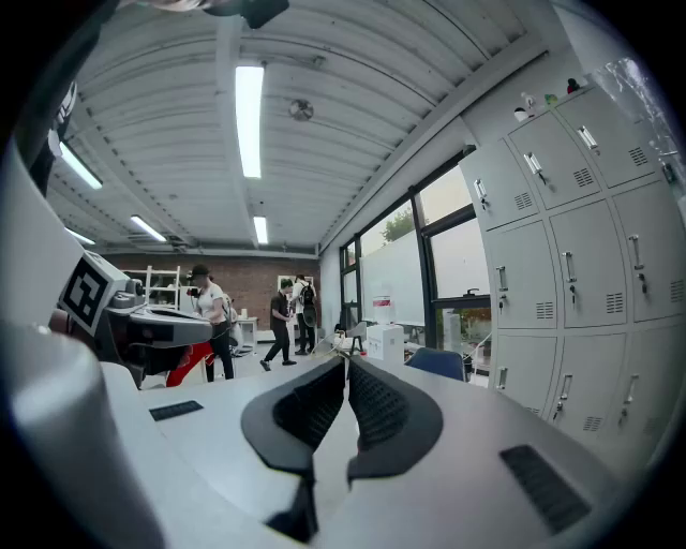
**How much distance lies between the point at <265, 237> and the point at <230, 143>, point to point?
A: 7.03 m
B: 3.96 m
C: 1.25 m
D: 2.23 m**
D: 2.23 m

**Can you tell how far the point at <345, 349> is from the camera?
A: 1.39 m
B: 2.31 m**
B: 2.31 m

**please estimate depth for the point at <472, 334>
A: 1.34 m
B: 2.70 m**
A: 1.34 m

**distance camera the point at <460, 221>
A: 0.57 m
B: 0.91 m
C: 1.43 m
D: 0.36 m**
C: 1.43 m

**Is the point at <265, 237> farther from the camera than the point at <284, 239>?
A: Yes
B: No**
B: No

